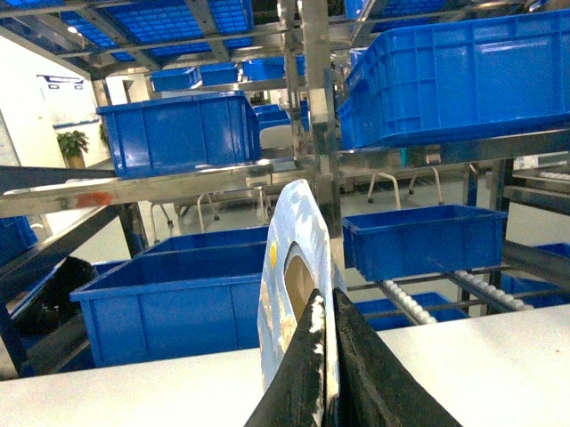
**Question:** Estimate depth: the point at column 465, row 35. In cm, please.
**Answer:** The depth is 55.9 cm.

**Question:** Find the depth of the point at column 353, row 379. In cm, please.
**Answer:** Approximately 7.6 cm.

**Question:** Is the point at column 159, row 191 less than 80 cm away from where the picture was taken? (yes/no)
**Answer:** yes

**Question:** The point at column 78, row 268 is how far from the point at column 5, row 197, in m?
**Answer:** Just about 0.667 m.

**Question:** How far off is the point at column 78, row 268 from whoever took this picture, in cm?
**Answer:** Somewhere near 119.4 cm.

